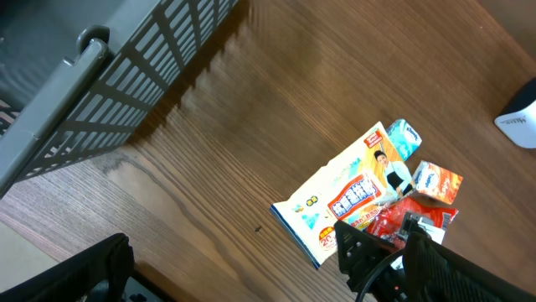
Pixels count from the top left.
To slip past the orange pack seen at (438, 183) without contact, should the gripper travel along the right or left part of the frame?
left
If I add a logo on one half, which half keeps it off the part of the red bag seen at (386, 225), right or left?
left
